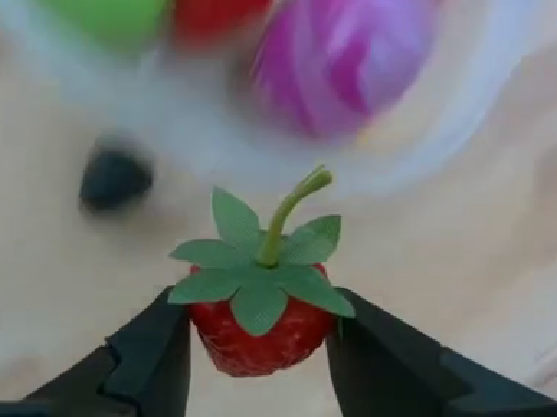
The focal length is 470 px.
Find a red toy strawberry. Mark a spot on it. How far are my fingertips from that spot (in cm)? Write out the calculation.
Where the fingertips would meet: pixel (257, 309), depth ≈ 11.0 cm
Red toy strawberry: pixel (265, 302), depth ≈ 9.0 cm
Ahead = object depth − fingertip depth = 9.0 − 11.0 = -2.0 cm
Right of the fingertips ≈ 0.0 cm
Down from the fingertips ≈ -0.5 cm
Distance = √(ahead² + right² + down²) = √((-2.0)² + 0.0² + (-0.5)²) = 2.1 cm
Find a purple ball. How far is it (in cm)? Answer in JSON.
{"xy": [349, 35], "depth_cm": 13.9}
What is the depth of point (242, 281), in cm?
9.6
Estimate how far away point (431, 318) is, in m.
0.216
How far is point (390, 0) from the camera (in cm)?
13.9
